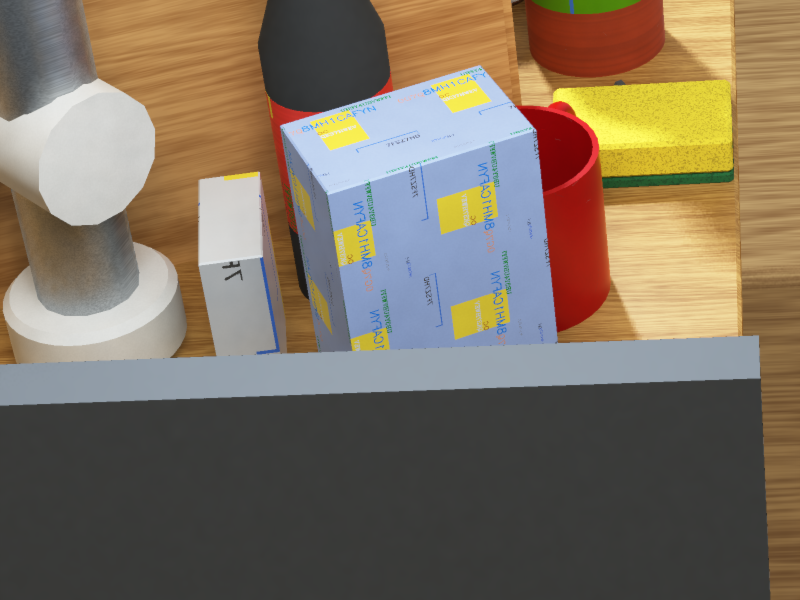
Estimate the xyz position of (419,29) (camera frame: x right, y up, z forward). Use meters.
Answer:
(0.010, 0.134, 1.279)

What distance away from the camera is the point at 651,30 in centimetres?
141.7

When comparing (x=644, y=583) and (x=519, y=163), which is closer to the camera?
(x=644, y=583)

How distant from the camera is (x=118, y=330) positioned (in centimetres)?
122.1

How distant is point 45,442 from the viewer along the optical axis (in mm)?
770

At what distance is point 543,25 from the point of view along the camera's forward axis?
1414 millimetres

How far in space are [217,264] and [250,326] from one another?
3.8cm

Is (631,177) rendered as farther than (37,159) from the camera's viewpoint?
Yes

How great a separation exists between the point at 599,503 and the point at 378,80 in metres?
0.477

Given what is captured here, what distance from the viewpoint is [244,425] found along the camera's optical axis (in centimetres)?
75.9

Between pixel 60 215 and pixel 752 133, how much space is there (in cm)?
139.0

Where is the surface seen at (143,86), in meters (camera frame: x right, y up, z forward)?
(-0.125, 0.104, 1.258)

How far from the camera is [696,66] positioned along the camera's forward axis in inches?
55.72

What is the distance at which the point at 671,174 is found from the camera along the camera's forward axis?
132.2 centimetres

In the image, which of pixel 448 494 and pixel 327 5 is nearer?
pixel 448 494

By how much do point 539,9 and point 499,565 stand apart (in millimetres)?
673

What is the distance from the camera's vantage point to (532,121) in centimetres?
125.5
